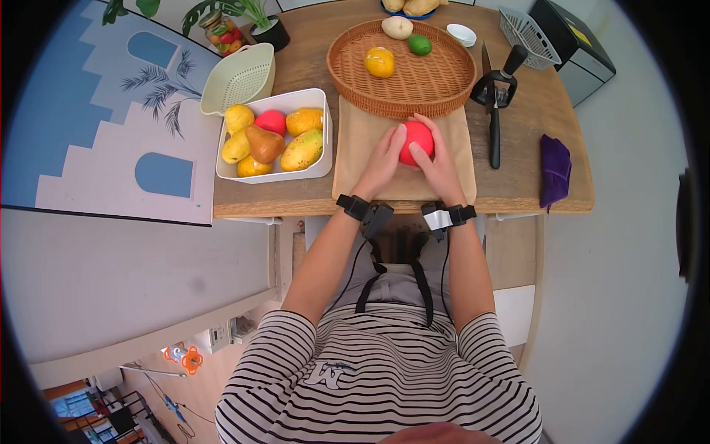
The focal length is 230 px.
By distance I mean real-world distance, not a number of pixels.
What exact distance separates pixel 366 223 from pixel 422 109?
0.805ft

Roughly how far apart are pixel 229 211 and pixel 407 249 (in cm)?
81.8

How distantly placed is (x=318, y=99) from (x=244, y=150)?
194 mm

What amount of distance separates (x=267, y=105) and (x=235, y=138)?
103 mm

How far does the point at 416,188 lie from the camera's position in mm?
417

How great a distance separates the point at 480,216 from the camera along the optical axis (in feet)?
1.96

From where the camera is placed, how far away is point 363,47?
1.525 feet

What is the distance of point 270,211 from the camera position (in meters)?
0.49

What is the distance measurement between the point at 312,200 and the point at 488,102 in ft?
1.57

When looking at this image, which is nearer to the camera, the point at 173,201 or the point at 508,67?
the point at 508,67

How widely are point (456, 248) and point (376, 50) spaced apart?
1.450ft

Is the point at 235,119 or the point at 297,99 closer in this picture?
the point at 235,119

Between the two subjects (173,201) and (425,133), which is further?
(173,201)

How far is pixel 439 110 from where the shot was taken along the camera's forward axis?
1.274 feet

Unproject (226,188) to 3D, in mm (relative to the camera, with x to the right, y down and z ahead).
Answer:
(-309, -93, 519)

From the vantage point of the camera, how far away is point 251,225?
1.05 meters

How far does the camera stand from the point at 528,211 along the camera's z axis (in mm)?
403

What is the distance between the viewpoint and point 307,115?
0.43 meters

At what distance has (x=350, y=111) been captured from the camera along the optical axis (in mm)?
452

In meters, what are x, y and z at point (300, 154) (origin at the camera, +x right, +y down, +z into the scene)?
(-0.091, -0.134, 0.414)

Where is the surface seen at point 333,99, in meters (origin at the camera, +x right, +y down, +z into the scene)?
(-0.033, -0.298, 0.483)
